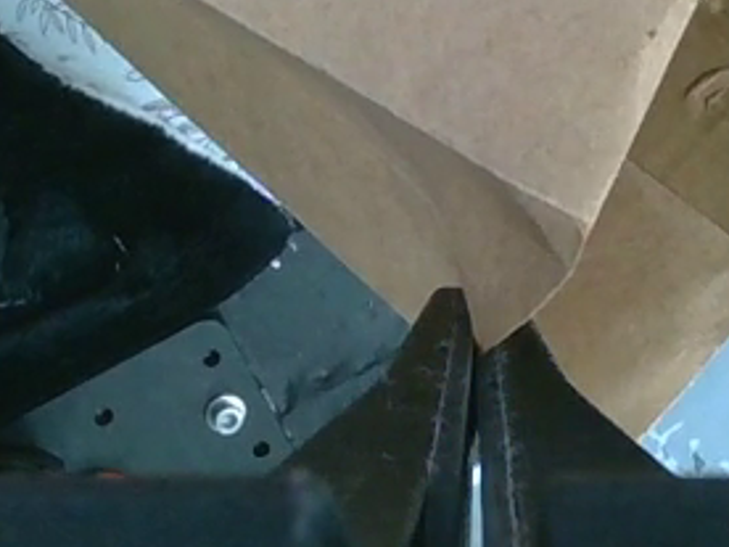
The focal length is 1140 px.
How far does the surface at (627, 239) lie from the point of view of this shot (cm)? Roughly 20.7 cm from the viewpoint.
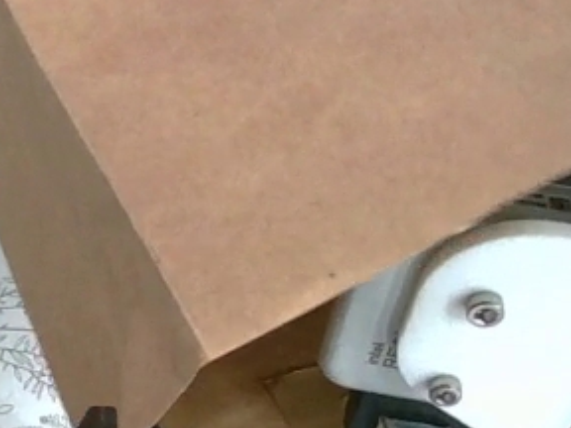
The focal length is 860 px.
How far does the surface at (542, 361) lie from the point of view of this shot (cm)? Roughly 14.0 cm from the viewpoint.
